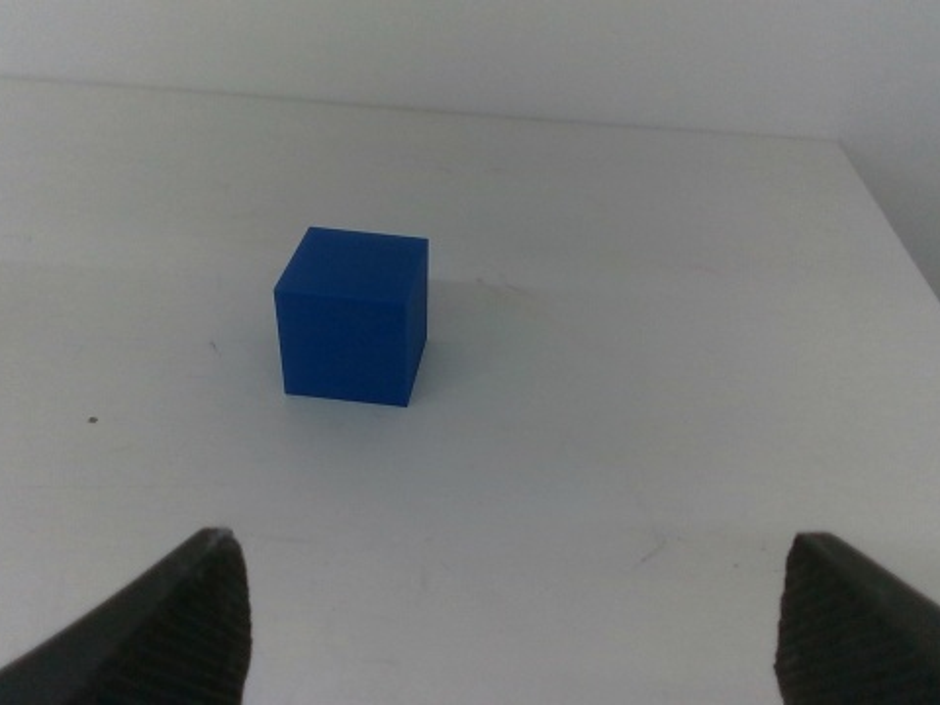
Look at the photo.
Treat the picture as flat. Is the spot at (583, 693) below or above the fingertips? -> Below
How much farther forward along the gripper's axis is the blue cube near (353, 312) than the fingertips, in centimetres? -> Roughly 22.5 cm
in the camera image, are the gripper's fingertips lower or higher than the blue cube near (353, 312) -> Lower
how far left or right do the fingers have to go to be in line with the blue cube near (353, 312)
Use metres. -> Left 0.054 m
